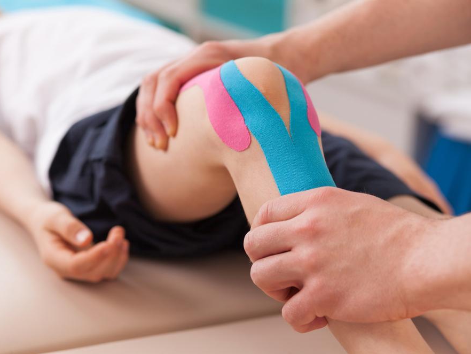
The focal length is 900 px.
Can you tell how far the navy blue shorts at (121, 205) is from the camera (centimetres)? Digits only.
77.8
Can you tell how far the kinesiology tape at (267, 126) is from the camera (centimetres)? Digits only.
67.0
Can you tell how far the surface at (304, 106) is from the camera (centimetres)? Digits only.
69.4
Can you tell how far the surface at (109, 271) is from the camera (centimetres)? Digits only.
77.7
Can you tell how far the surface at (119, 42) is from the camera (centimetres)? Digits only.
99.8
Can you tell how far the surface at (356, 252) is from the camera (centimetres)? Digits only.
60.4
